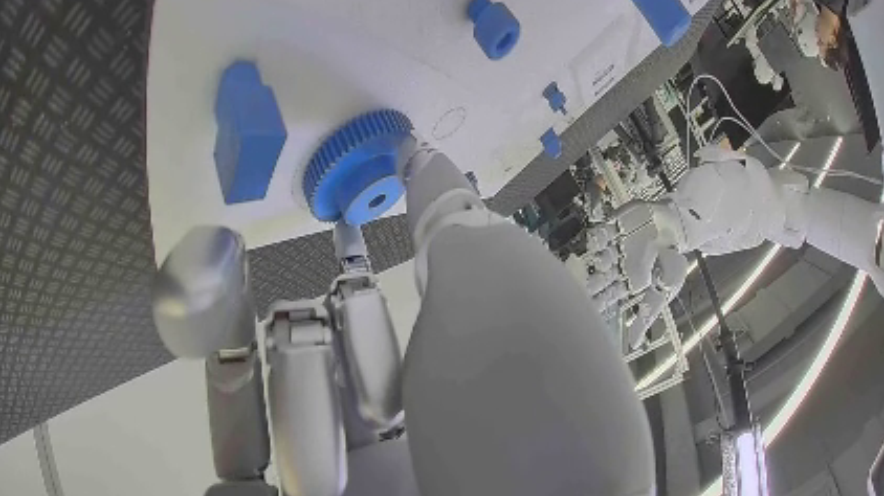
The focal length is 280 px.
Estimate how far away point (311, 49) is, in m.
0.069
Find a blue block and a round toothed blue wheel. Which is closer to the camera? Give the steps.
Blue block: pixel (252, 132), depth ≈ 5.3 cm
Round toothed blue wheel: pixel (352, 176), depth ≈ 11.8 cm
Compare the depths: 5.3 < 11.8
Closer: blue block
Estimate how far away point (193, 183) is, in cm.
8.1
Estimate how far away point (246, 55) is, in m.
0.058
